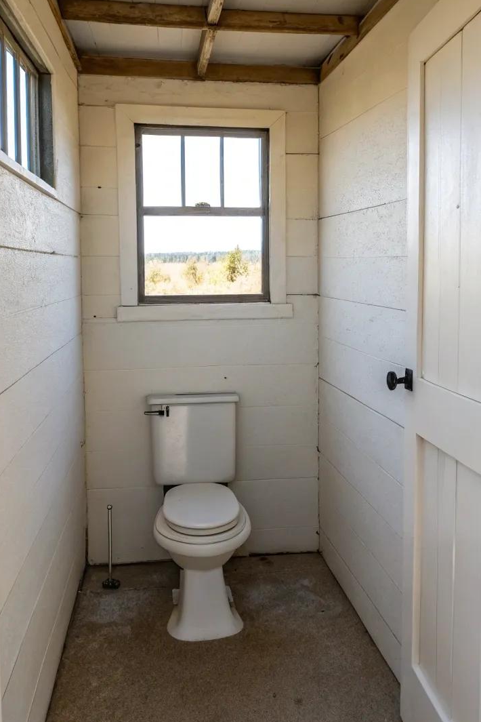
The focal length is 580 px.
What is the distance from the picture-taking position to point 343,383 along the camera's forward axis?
2475 millimetres

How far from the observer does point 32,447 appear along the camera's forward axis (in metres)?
1.67

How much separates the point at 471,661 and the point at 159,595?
153 centimetres

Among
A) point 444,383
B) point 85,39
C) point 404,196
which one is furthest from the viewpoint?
point 85,39

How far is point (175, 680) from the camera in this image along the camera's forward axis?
6.76 feet

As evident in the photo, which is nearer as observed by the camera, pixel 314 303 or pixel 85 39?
pixel 85 39

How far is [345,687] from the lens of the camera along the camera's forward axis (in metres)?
2.00

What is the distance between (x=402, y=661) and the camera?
1811 mm

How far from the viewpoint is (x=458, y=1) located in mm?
1267

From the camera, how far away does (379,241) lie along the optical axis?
2008 millimetres

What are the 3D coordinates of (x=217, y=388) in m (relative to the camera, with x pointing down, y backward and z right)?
(0.12, -2.79, -0.11)

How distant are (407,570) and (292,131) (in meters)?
1.98

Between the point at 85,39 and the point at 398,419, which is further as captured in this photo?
the point at 85,39

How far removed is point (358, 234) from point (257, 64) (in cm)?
106

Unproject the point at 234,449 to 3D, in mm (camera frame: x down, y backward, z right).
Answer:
(403, -2728, -25)

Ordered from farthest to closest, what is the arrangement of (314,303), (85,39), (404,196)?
(314,303) > (85,39) > (404,196)

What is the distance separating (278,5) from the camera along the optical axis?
2061mm

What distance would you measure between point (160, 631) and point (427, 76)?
2135 mm

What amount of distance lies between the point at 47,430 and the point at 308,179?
1.66 meters

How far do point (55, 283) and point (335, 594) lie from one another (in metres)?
1.72

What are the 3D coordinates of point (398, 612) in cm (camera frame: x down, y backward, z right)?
(82, -197, 52)

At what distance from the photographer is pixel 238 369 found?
2.79 meters

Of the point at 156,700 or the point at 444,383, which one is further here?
the point at 156,700
